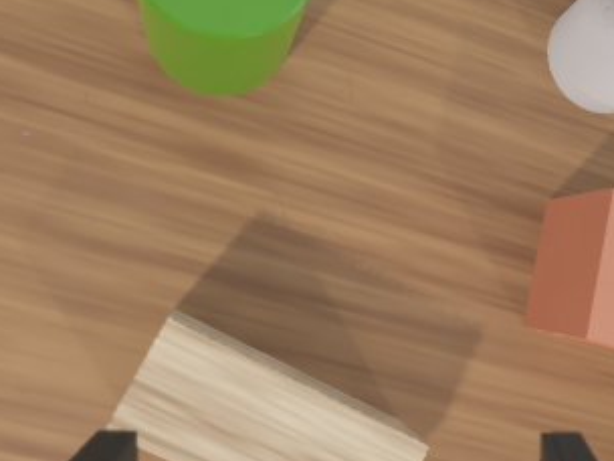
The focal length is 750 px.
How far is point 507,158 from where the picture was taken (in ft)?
0.958

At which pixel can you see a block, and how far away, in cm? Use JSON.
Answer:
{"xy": [271, 433], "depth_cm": 23.5}

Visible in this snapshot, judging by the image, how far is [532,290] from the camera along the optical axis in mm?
289

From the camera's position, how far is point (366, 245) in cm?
28.3

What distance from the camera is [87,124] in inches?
10.72

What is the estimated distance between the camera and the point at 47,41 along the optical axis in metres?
0.272

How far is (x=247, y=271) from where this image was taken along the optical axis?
27.7 cm

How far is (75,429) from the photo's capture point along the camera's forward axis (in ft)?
0.880
